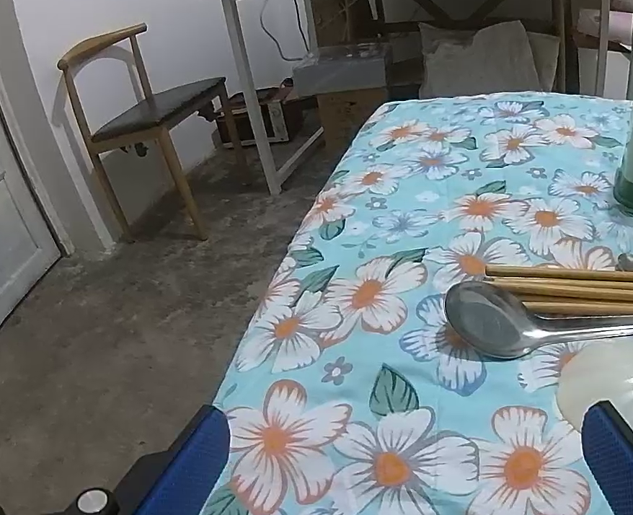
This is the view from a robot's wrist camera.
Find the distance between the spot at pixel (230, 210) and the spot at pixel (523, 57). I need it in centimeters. 116 centimeters
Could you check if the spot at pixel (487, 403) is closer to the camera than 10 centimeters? no
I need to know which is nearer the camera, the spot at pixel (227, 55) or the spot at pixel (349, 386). the spot at pixel (349, 386)
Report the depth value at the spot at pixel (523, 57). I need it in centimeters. 134 centimeters
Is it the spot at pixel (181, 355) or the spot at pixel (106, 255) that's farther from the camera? the spot at pixel (106, 255)
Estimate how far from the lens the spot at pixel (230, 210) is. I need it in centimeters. 149 centimeters
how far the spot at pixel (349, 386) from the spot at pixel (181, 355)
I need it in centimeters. 85 centimeters
